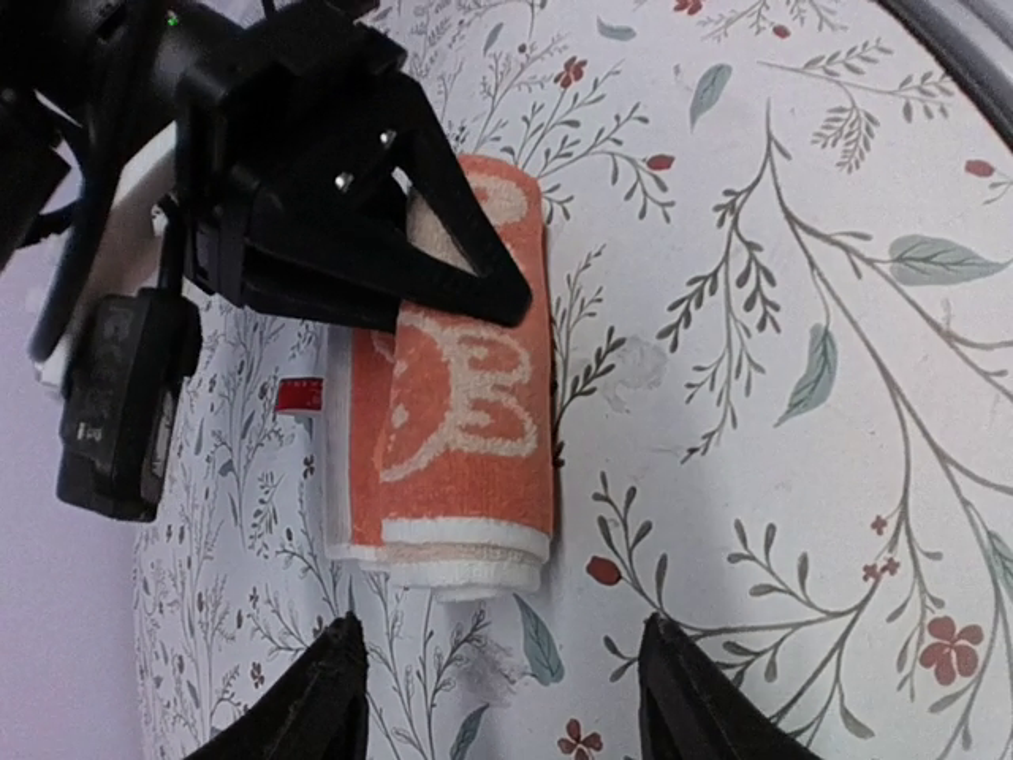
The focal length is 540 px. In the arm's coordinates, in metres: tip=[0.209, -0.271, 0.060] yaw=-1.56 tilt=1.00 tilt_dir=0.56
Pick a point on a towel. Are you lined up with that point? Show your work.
Towel: at (437, 463)
Where the gripper would land if it went straight down: (634, 617)
Gap right in the image ~ -0.029 m
Gap up in the image ~ 0.041 m
Image right, in the arm's axes = (cos(yaw), sin(yaw)) = (cos(-1.56), sin(-1.56)) = (0.011, -1.000)
Image up, in the arm's axes = (-sin(yaw), cos(yaw)) = (1.000, 0.011)
Move = gap right * image right + gap up * image up = -0.029 * (0.011, -1.000) + 0.041 * (1.000, 0.011) = (0.041, 0.029) m
New position = tip + move = (0.209, -0.271) + (0.041, 0.029) = (0.250, -0.242) m
Length of the move = sqrt(0.041**2 + 0.029**2) = 0.050 m
Lined up (within 0.02 m)? 0.050 >= 0.02, so no
